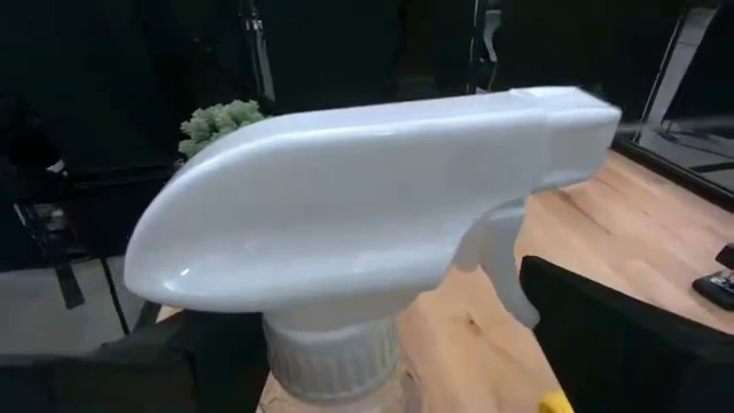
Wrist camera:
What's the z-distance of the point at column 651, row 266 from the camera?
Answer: Approximately 41.3 centimeters
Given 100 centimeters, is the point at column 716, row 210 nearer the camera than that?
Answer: Yes
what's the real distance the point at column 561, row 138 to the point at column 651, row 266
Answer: Approximately 45.4 centimeters
